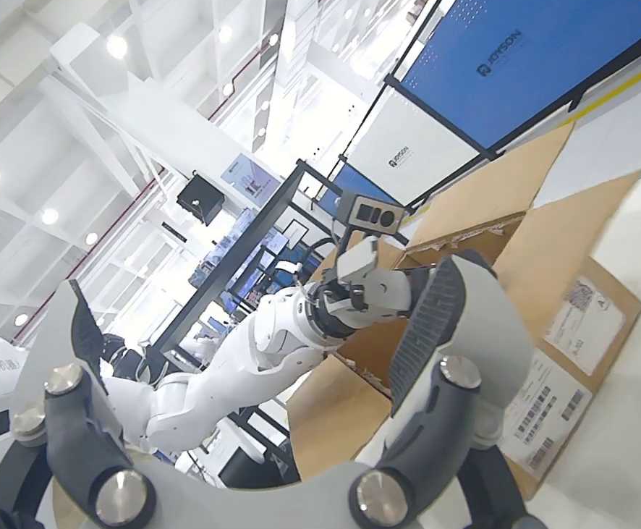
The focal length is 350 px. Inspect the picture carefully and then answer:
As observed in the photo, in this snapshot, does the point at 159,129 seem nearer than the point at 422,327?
No

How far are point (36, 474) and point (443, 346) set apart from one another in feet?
0.297

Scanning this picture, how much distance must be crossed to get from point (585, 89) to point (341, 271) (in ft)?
9.173

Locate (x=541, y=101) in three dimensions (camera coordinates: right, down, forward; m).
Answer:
(1.531, -1.116, 2.495)

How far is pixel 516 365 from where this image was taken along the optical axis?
8.3 centimetres

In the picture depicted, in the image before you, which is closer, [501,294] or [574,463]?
[501,294]

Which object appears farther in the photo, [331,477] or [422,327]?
[422,327]

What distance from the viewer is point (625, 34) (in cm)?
188.0

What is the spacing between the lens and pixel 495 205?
1.446ft

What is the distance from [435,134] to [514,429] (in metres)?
3.263

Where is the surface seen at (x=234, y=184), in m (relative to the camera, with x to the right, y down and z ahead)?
(-1.083, -0.952, 4.211)

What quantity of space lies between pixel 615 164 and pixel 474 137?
1.538 m

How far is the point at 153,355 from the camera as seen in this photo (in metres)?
0.950

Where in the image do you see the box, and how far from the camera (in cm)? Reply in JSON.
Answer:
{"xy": [576, 311], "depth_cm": 39.0}

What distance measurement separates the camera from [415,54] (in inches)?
107.44

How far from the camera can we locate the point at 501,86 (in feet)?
8.410

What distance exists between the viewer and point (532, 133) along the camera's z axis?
2682 mm

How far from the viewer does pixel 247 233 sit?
1.070m
